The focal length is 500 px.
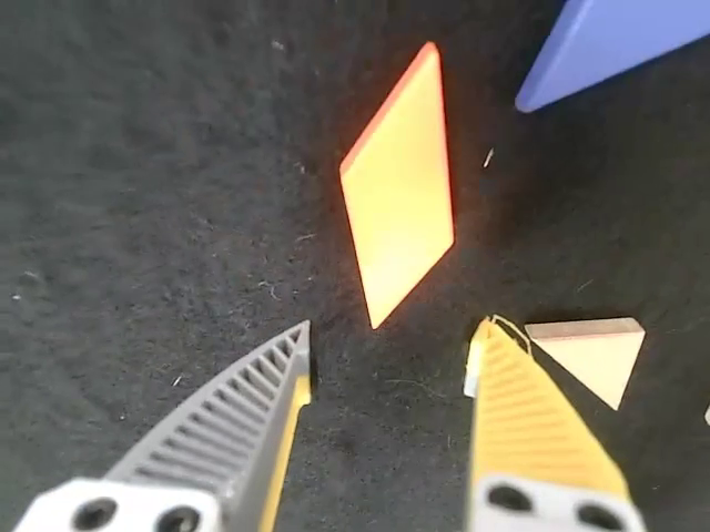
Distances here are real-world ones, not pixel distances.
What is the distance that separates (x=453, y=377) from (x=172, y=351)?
0.309ft

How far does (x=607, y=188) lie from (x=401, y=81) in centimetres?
6.7

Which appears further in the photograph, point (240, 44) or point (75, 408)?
point (75, 408)

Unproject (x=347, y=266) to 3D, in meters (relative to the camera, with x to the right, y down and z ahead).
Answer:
(-0.002, 0.000, 0.148)

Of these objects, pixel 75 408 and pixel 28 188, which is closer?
pixel 28 188

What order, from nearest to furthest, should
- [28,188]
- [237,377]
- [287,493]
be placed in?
1. [237,377]
2. [28,188]
3. [287,493]

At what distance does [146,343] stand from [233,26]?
98 millimetres

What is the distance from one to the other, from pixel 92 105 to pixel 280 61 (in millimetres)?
46

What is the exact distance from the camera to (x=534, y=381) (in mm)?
105

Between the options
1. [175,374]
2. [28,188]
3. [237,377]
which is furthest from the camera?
[175,374]

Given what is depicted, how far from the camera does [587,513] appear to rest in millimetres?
73

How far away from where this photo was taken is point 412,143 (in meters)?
0.122

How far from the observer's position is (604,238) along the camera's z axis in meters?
0.149

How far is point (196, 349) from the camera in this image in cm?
16.1

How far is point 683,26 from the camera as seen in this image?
111 millimetres

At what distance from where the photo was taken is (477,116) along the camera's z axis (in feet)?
0.418

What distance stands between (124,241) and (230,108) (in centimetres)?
4.9

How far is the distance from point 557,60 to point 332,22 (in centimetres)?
5.2

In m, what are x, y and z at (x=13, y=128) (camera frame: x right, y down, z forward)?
(-0.083, -0.034, 0.121)

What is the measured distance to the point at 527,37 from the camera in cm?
11.8

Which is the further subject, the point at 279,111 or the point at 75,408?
the point at 75,408

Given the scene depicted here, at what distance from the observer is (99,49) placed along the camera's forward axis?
4.48 inches

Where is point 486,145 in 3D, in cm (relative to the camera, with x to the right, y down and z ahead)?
(3.4, -3.2, 13.1)
